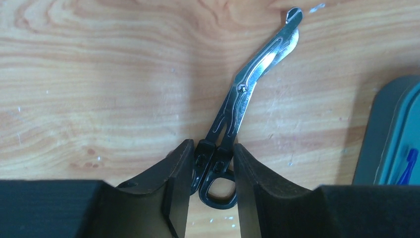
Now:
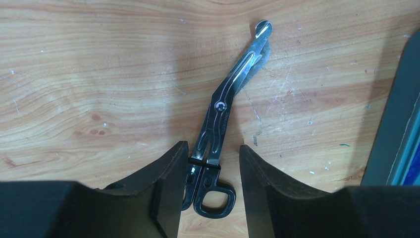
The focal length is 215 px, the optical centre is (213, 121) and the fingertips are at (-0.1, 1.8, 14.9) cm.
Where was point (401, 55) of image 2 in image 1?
[371, 105]
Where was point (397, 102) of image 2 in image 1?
[370, 149]
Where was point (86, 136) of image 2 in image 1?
[81, 168]
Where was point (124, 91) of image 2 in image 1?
[118, 129]
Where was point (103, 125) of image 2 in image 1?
[97, 159]
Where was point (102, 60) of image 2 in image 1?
[100, 101]
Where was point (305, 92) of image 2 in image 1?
[284, 136]
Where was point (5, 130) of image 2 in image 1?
[6, 160]
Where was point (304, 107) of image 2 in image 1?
[284, 149]
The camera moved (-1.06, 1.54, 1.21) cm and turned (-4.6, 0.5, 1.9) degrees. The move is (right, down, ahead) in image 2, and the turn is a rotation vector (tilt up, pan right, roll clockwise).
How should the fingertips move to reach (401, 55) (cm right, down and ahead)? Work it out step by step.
Match in image 1: (371, 105)
Lens distortion: small
With the camera's turn undone = (371, 105) rotated by (4.6, -0.5, -1.9) degrees = (369, 82)
Disparity in x = 369 − 401 = -32 px
Pixels from centre = 369 − 213 = 156 px
Depth = (focal length × move right − pixels from centre × move ahead) ÷ disparity = (215 × (-1.06) − 156 × 1.21) ÷ (-32) = (-227.9 − 188.76) ÷ (-32) = -416.66 ÷ (-32) = 13.0 cm
Right of the camera ≈ 11.5 cm
Down from the camera ≈ -4.1 cm
Offset = (right, down, depth) − fingertips = (11.5, -4.1, 13.0) − (-0.1, 1.8, 14.9) = (11.6, -5.9, -1.9) cm
Would closing now pinch that exact spot? no
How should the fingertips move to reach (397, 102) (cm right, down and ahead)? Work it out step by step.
Match in image 1: (370, 149)
Lens distortion: small
With the camera's turn undone = (370, 149) rotated by (4.6, -0.5, -1.9) degrees = (367, 126)
Disparity in x = 367 − 397 = -30 px
Pixels from centre = 367 − 213 = 154 px
Depth = (focal length × move right − pixels from centre × move ahead) ÷ disparity = (215 × (-1.06) − 154 × 1.21) ÷ (-30) = (-227.9 − 186.34) ÷ (-30) = -414.24 ÷ (-30) = 13.8 cm
Right of the camera ≈ 12.0 cm
Down from the camera ≈ -1.2 cm
Offset = (right, down, depth) − fingertips = (12.0, -1.2, 13.8) − (-0.1, 1.8, 14.9) = (12.1, -3.0, -1.1) cm
Would closing now pinch that exact spot? no
